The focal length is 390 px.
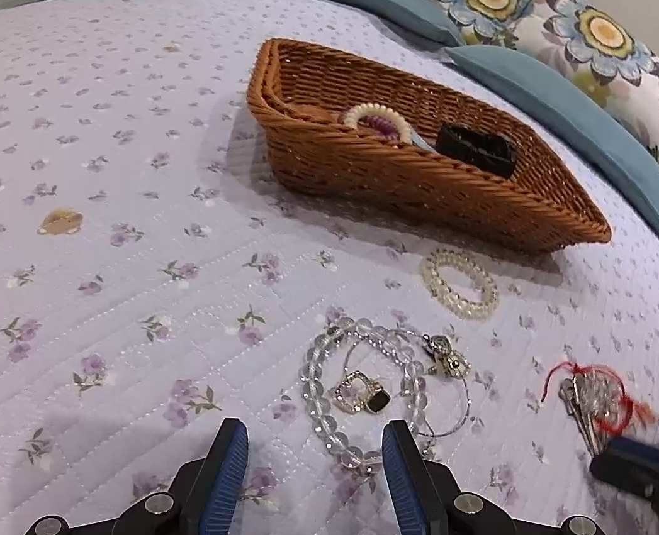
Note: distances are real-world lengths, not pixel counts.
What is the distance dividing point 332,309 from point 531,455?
12.1 cm

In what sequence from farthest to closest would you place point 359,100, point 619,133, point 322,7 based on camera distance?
point 322,7
point 619,133
point 359,100

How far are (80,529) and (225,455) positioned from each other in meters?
0.04

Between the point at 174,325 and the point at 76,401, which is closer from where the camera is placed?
the point at 76,401

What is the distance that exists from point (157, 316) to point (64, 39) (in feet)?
1.53

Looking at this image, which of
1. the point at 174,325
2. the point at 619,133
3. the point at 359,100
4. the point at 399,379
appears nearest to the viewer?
the point at 174,325

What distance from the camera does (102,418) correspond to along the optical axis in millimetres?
105

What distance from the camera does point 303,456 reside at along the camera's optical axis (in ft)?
0.40

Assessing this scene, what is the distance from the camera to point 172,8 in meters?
0.55

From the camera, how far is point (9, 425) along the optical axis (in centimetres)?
8.8

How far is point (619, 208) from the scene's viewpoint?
1.863ft

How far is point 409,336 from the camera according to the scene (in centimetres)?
18.2

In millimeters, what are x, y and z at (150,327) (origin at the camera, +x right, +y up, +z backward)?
(-69, -22, -137)

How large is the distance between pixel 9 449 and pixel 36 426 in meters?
0.01

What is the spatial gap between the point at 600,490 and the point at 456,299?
143mm

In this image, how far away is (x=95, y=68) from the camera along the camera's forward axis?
29.8cm

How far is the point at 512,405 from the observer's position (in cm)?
17.3

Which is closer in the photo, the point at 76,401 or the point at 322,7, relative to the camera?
the point at 76,401

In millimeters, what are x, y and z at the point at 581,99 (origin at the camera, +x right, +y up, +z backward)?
(556, 399, -677)

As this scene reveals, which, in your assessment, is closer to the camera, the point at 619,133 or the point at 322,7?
the point at 619,133

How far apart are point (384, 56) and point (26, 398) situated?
73.5cm

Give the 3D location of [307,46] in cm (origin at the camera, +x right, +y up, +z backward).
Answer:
(-1.8, 20.0, -30.8)

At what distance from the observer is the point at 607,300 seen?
0.30m
